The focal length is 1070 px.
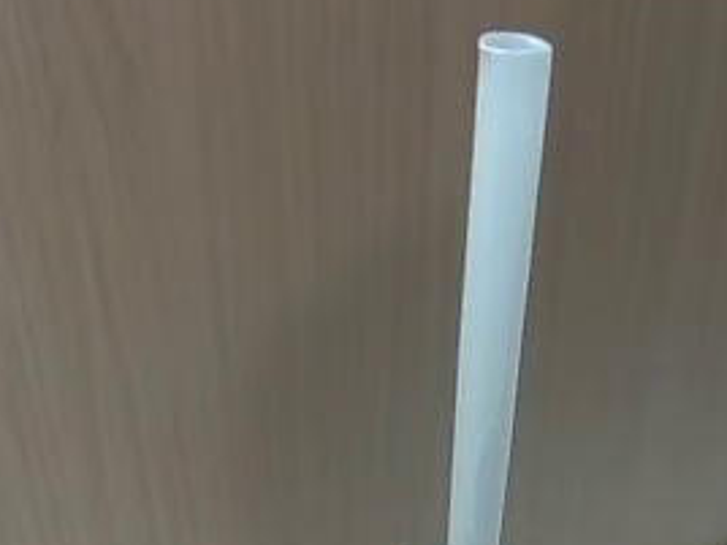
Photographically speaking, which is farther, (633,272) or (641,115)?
(633,272)

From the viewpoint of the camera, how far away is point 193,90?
303 millimetres

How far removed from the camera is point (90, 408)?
0.326 metres

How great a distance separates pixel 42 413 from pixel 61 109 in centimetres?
9.2

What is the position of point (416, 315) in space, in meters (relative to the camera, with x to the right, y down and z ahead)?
(0.019, 0.016, 0.376)

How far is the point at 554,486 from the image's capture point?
453 mm

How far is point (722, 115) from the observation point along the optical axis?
16.28 inches

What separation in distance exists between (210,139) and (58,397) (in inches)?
3.49

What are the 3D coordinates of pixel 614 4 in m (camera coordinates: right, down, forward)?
(0.085, -0.091, 0.366)

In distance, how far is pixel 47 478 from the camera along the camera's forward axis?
1.078 feet

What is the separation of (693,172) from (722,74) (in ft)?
0.127

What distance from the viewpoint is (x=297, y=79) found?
31.8cm

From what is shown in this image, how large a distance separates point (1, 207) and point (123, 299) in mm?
46

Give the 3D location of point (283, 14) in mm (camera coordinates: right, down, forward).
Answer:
(-22, -72, 308)

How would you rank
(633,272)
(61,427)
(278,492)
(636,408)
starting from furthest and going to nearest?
(636,408)
(633,272)
(278,492)
(61,427)

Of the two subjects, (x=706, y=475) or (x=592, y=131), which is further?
(x=706, y=475)

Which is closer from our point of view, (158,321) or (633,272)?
(158,321)

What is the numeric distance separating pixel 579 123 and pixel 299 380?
0.437ft

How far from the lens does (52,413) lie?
320mm

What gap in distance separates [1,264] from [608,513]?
0.999 ft

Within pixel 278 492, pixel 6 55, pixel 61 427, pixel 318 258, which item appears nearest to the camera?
pixel 6 55

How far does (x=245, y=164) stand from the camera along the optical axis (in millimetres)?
320

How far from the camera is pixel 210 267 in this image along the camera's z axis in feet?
1.074
